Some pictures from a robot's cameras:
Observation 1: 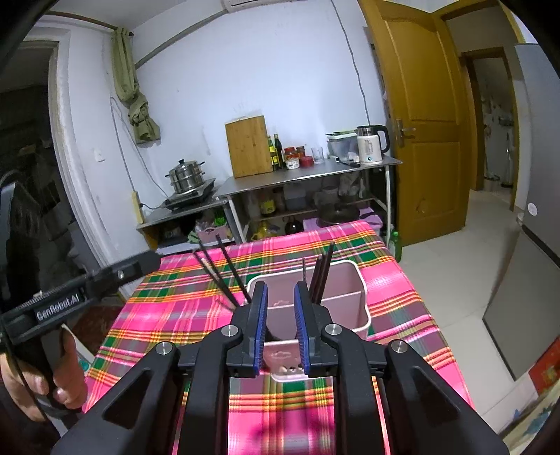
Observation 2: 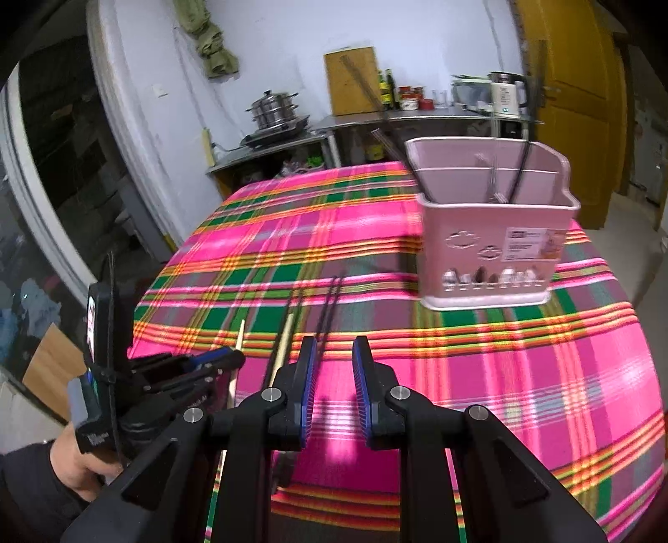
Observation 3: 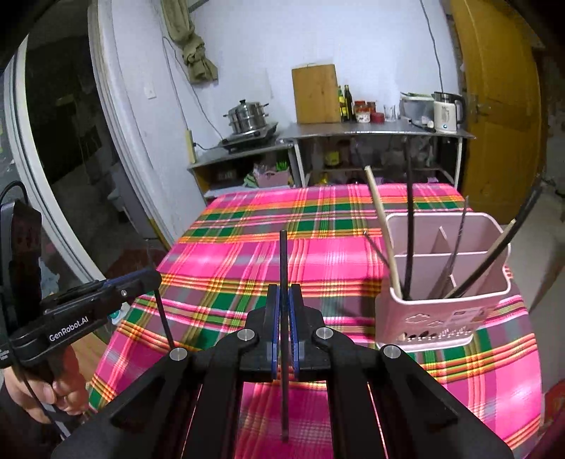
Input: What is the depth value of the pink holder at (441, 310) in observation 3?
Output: From where the picture was taken, the pink holder at (441, 310) in observation 3 is about 15.6 cm away.
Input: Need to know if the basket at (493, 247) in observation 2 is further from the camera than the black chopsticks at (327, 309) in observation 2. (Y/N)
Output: N
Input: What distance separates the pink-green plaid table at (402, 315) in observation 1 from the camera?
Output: The pink-green plaid table at (402, 315) in observation 1 appears at a camera distance of 31.7 cm.
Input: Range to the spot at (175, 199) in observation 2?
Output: In camera coordinates, the spot at (175, 199) in observation 2 has a depth of 112.2 cm.
